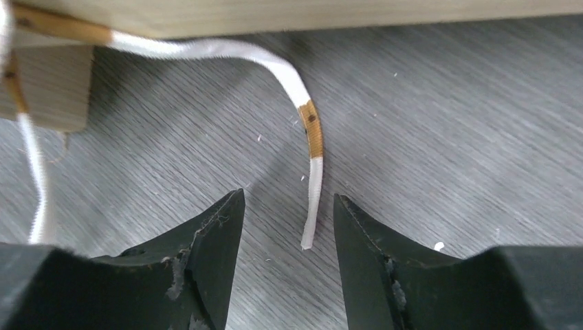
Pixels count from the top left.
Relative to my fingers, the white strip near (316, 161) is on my right.
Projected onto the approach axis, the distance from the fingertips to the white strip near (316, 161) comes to 23 mm.
